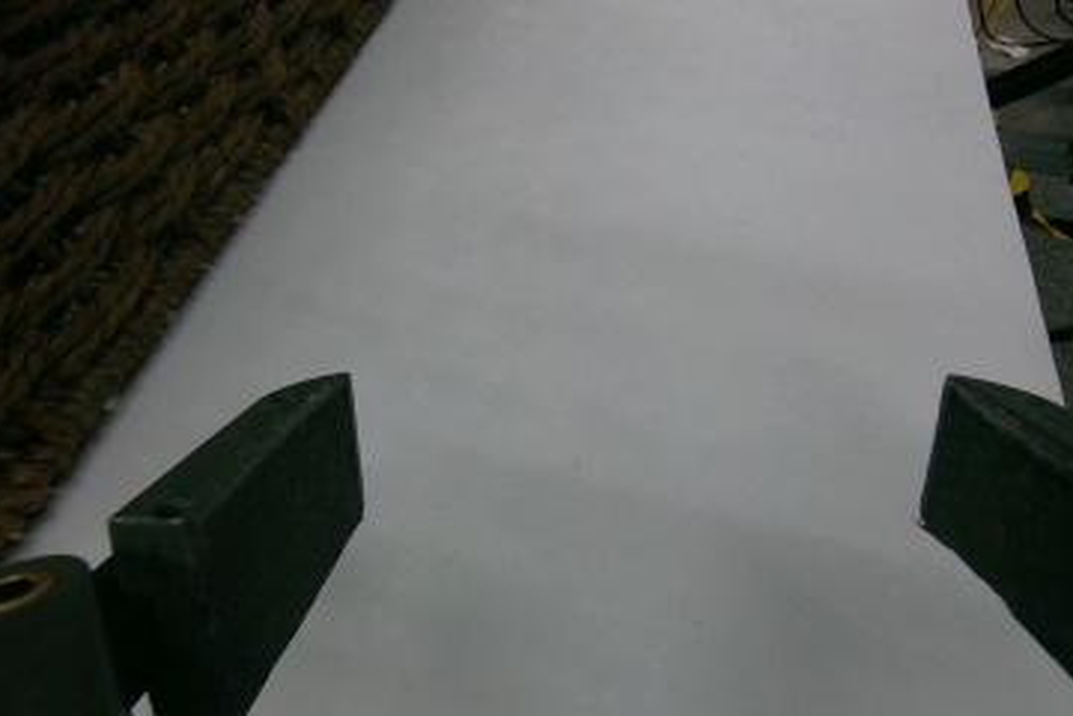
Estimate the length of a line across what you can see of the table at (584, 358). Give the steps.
Physical size: about 20.0 cm
Opposite edges: (156, 358), (1050, 358)
Size in the image = 1050 - 156 = 894 px
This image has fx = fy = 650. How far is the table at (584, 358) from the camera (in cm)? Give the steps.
Depth = focal length * physical size / size in the image = 650 * 20.0 / 894 = 14.5 cm
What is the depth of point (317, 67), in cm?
18.4
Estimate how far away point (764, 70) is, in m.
0.204
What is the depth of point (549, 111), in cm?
19.0
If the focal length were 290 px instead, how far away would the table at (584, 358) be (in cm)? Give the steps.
Depth = focal length * physical size / size in the image = 290 * 20.0 / 894 = 6.5 cm
